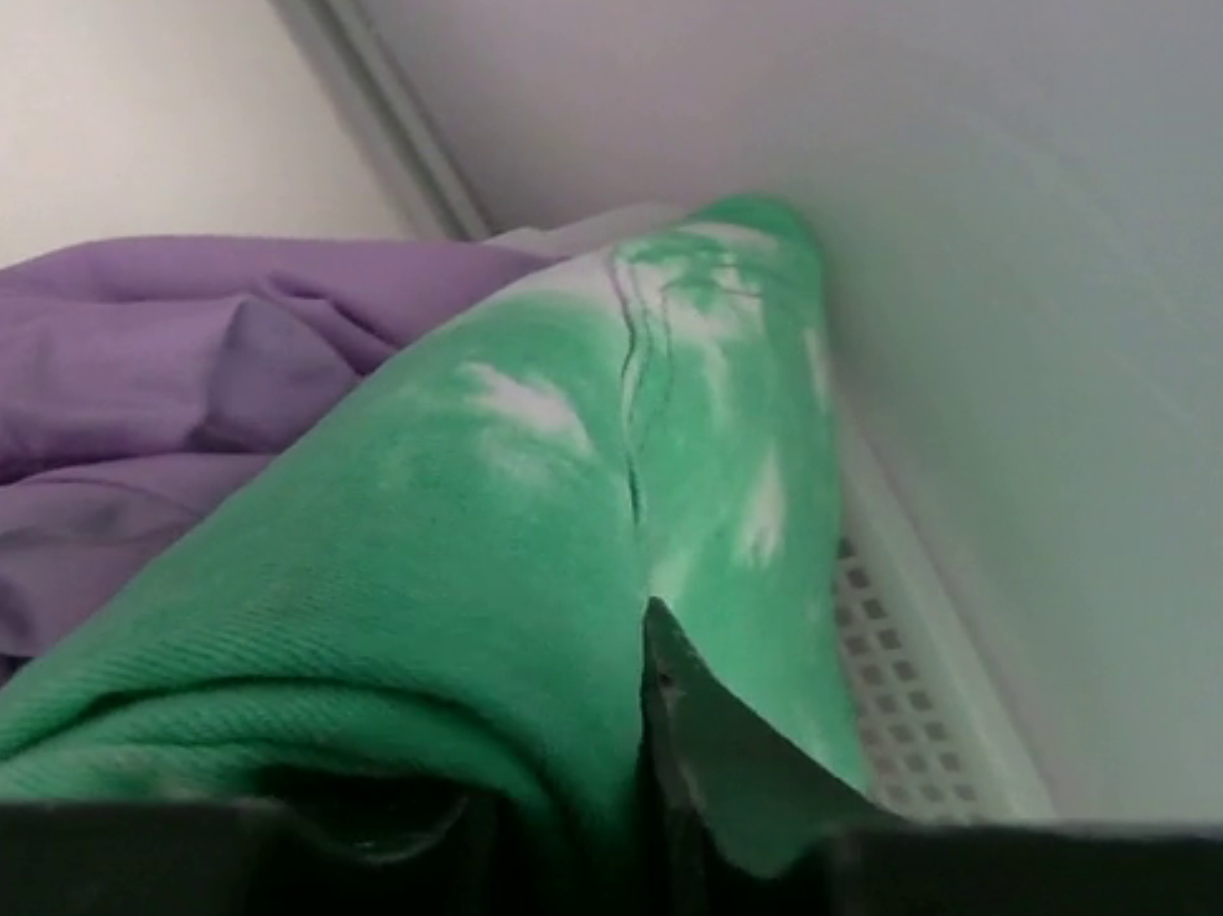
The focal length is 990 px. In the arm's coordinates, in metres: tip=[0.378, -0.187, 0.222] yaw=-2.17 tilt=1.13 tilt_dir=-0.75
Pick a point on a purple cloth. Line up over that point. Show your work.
Purple cloth: at (81, 398)
Where the gripper would land: (414, 677)
Error right in the picture ≈ -0.077 m
Error up in the picture ≈ 0.033 m
Picture right, in the arm's axes = (cos(yaw), sin(yaw)) = (cos(-2.17), sin(-2.17)) = (-0.564, -0.826)
Picture up, in the arm's axes = (-sin(yaw), cos(yaw)) = (0.826, -0.564)
Move = error right × picture right + error up × picture up = -0.077 × (-0.564, -0.826) + 0.033 × (0.826, -0.564) = (0.071, 0.045) m
New position = tip + move = (0.378, -0.187) + (0.071, 0.045) = (0.449, -0.142) m
Distance to move = √(0.071² + 0.045²) = 0.084 m
Lined up before the move (within 0.02 m)? 0.084 ≥ 0.02, so no
